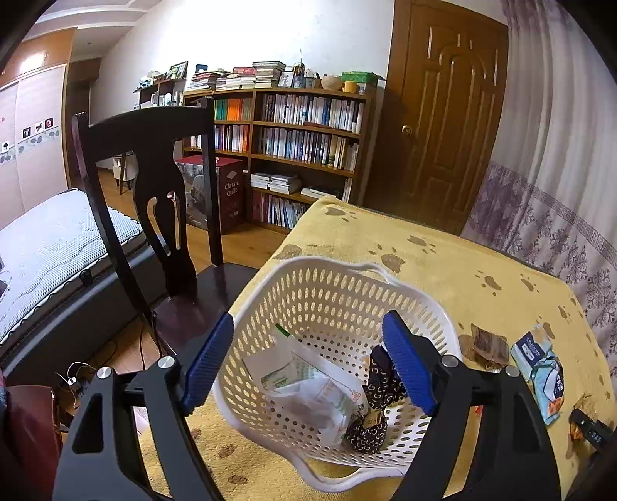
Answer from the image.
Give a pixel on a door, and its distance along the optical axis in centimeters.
(443, 107), 117 cm
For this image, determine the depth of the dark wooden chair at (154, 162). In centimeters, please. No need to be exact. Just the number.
46
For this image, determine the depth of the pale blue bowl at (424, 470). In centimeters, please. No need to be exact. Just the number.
Pale blue bowl not visible.
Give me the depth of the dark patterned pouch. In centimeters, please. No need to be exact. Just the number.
13
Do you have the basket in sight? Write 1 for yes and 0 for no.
1
